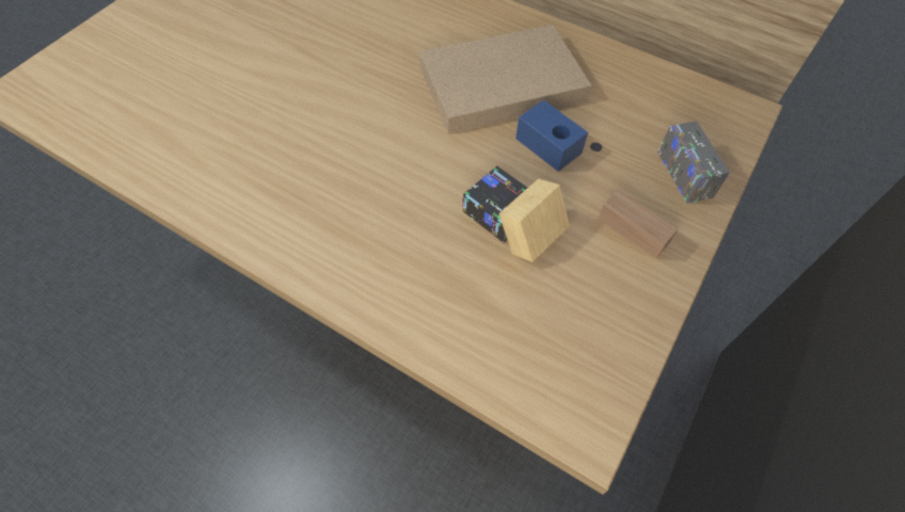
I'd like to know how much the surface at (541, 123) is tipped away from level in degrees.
0°
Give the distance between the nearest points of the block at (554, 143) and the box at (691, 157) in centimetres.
11.9 centimetres
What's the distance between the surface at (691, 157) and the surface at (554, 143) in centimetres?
19.4 centimetres
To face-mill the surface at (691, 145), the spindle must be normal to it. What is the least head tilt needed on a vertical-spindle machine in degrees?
1°
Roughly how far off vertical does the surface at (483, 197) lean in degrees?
90°
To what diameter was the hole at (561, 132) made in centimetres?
2.8 centimetres
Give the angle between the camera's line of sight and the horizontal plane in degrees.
58°
